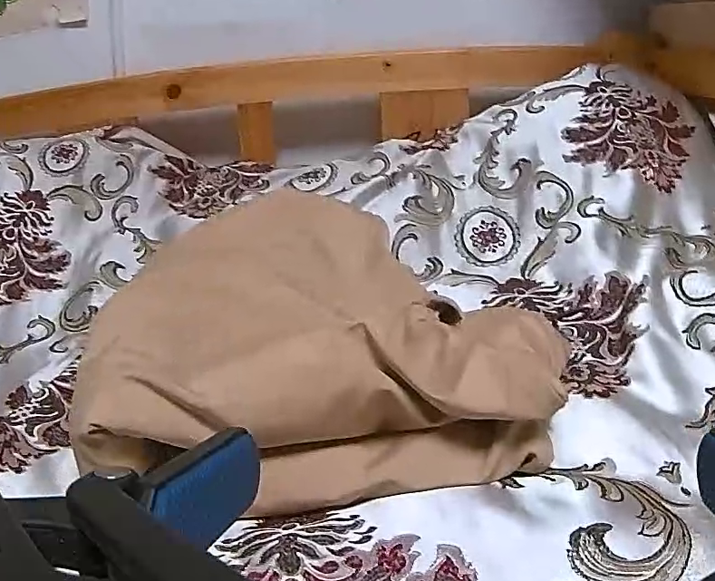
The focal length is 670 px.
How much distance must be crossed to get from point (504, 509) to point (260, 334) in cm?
17.2

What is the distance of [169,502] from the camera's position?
3.90 inches

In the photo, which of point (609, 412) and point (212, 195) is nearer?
point (609, 412)

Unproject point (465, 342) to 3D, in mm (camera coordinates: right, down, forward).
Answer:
(57, 28, 356)

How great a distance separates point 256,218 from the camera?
0.554 metres

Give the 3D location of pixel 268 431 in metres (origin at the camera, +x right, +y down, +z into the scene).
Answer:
(-0.046, 0.070, 0.333)

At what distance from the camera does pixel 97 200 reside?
0.771 meters

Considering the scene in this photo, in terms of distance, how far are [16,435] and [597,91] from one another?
694 mm

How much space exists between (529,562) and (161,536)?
238mm

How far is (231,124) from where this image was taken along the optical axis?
2.942 ft

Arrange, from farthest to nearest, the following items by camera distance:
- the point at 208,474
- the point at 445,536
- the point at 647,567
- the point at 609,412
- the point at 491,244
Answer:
the point at 491,244, the point at 609,412, the point at 445,536, the point at 647,567, the point at 208,474

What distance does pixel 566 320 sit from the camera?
507 mm

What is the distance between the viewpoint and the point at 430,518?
304mm

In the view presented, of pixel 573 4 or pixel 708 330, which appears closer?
pixel 708 330

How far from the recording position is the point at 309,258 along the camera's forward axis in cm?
52.2

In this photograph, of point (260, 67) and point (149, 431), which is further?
point (260, 67)

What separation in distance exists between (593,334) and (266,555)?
0.295m

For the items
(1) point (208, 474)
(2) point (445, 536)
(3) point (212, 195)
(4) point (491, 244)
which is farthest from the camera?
(3) point (212, 195)

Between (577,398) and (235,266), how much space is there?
0.834 ft

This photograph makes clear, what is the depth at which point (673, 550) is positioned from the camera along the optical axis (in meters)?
0.260

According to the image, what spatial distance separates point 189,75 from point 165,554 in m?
0.872

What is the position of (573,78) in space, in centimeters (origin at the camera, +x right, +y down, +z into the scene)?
(26.4, -26.7, 78.7)

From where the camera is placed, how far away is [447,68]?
0.869 metres
